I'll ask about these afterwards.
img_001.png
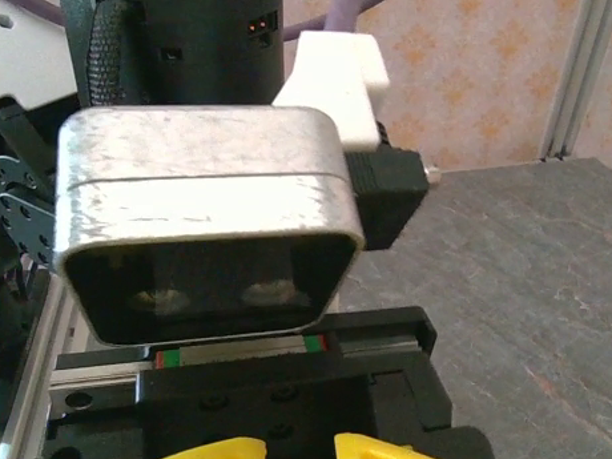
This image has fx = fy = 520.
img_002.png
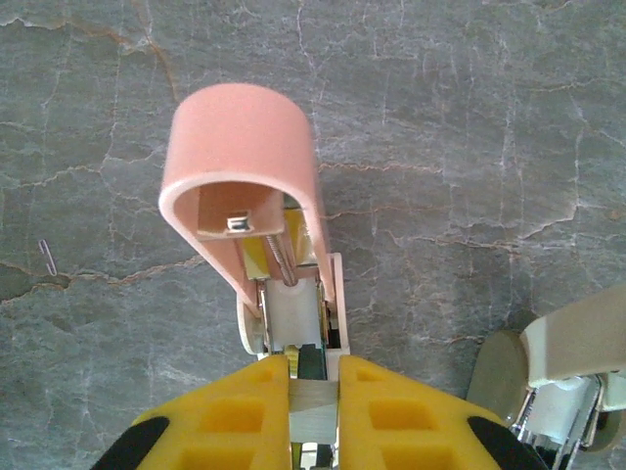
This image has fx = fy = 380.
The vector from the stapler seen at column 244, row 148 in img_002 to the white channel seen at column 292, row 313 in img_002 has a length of 60mm.
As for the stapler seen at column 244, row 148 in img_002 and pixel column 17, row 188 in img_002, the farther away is pixel column 17, row 188 in img_002.
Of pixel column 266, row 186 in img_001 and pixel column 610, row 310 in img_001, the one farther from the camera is pixel column 610, row 310 in img_001.
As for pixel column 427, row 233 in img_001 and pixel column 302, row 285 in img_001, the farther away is pixel column 427, row 233 in img_001.
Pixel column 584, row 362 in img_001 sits 452mm from the camera.
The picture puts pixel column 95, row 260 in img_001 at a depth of 72mm.
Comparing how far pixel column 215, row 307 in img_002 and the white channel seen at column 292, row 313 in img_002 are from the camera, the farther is pixel column 215, row 307 in img_002.
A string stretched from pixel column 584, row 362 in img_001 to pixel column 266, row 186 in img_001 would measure 470mm.
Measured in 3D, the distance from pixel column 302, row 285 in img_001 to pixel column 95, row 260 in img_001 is 35mm.
